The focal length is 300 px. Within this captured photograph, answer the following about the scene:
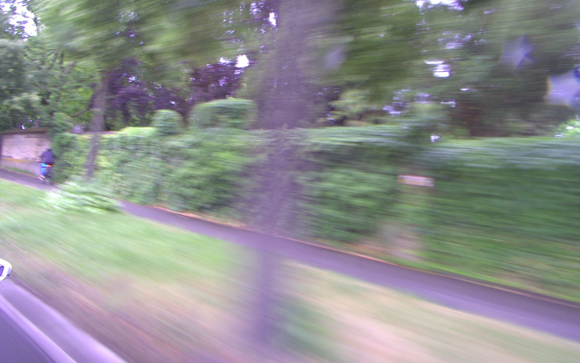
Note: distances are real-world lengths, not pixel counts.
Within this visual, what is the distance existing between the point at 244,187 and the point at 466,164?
5.22 metres

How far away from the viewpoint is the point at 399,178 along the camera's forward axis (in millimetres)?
6532

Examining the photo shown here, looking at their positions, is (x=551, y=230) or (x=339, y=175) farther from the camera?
(x=339, y=175)

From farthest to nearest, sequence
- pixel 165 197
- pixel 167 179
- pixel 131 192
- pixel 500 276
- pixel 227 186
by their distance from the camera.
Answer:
pixel 131 192, pixel 165 197, pixel 167 179, pixel 227 186, pixel 500 276

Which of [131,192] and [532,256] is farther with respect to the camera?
[131,192]

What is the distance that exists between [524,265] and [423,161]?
2.49m

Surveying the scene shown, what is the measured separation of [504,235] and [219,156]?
7116 millimetres

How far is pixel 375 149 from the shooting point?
685cm

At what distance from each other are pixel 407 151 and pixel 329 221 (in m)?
2.26

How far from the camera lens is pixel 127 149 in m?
12.0

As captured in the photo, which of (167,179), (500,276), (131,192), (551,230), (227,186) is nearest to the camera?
(551,230)

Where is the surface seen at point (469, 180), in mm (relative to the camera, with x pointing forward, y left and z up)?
(5804, -3470, 165)

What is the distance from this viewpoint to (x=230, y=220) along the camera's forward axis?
28.5ft

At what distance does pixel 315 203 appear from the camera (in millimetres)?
7481

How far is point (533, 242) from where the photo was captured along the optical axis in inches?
208

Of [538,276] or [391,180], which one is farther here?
[391,180]

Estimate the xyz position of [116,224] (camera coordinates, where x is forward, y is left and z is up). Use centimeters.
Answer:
(605, 354, -67)

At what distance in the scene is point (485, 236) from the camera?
5.65 m

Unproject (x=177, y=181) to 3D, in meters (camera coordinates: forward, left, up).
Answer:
(9.53, 3.63, 0.24)

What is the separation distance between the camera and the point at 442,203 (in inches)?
240

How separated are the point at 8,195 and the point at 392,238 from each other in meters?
10.3

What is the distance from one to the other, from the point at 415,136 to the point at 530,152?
1.97 m

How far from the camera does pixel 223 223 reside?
340 inches
